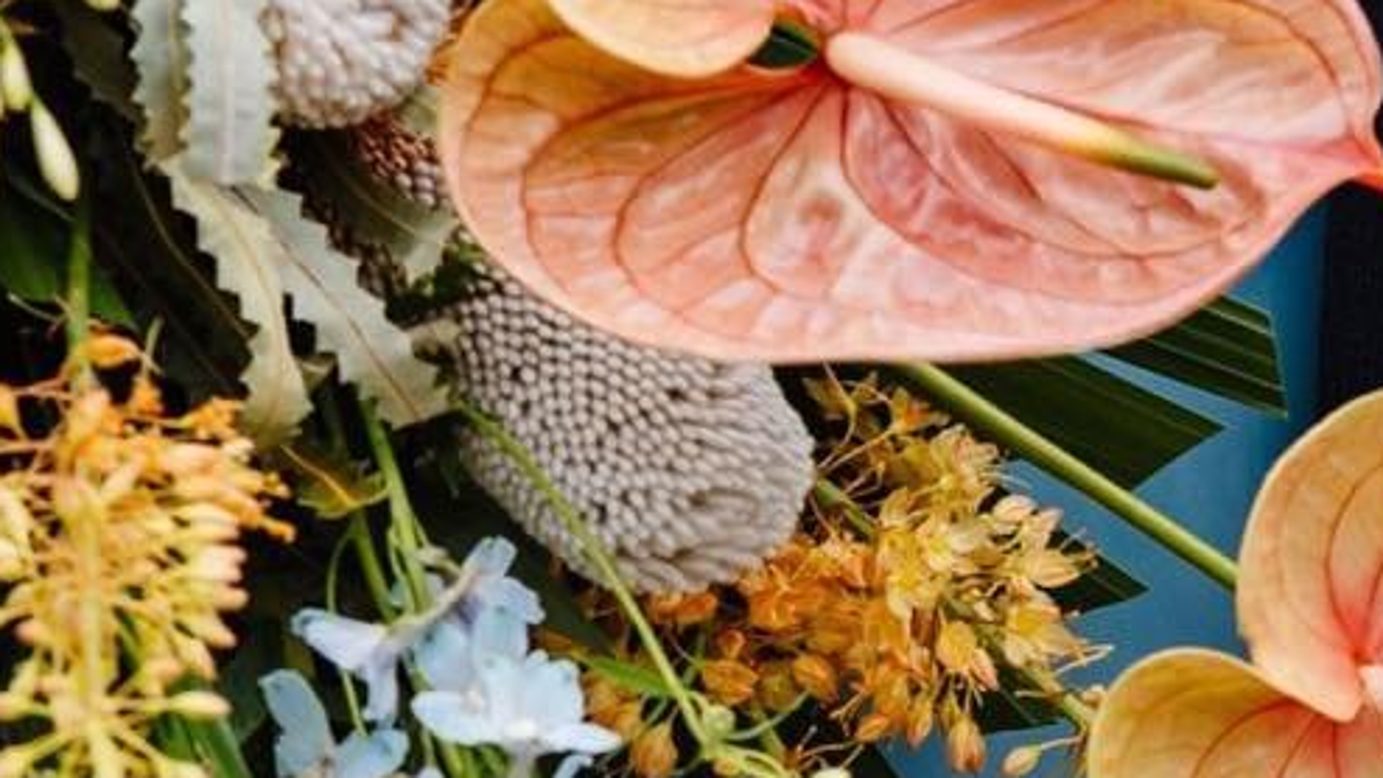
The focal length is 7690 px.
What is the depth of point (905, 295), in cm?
156.6
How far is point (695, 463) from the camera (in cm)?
163.5
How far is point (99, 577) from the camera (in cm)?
154.0
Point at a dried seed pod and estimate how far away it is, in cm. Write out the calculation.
Pixel: (622, 443)
Endpoints: (432, 337), (796, 530)
Size in pixels = sqrt((796 - 432)**2 + (530 - 337)**2) = 412 px
Physical size ~ 8.8 cm
Depth = focal length * physical size / size in pixels = 7690 * 8.8 / 412 = 164.3 cm
